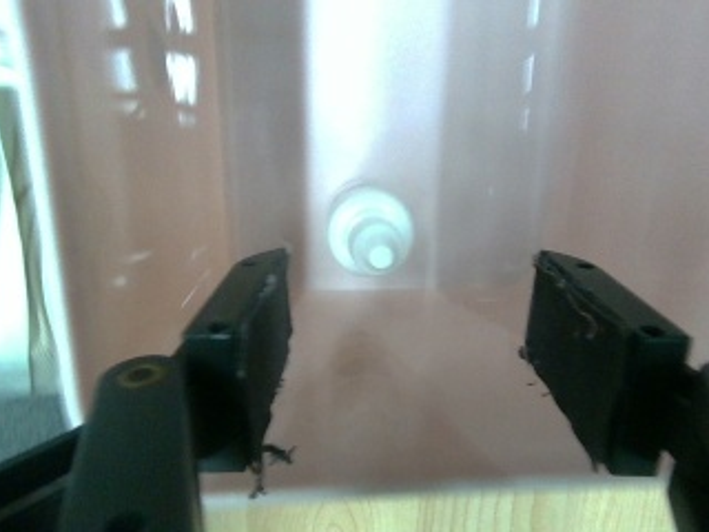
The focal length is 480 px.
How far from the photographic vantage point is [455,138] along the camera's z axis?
0.21m

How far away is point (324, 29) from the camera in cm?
19.6

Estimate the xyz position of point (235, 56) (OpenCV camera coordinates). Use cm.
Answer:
(-4.8, -8.6, 19.7)

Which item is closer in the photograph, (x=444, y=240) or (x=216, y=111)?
(x=216, y=111)

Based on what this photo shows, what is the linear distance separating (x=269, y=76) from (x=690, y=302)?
0.754 ft

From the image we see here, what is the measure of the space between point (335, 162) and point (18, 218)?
0.16m

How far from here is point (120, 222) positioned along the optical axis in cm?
21.3

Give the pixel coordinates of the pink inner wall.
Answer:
(612,145)

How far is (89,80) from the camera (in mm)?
197

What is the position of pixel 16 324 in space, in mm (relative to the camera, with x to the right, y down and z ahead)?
(-180, 31, 258)

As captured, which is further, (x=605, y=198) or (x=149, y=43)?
(x=605, y=198)

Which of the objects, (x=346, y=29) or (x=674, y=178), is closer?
(x=346, y=29)

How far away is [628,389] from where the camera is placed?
0.08 meters

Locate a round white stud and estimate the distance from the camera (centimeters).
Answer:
(371, 233), 20.9 centimeters

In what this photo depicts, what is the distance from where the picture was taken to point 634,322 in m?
0.08

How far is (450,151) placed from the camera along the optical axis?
212 millimetres

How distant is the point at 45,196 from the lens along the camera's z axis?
0.690 ft

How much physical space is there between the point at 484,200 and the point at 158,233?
147 mm

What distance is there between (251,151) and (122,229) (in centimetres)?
6.7
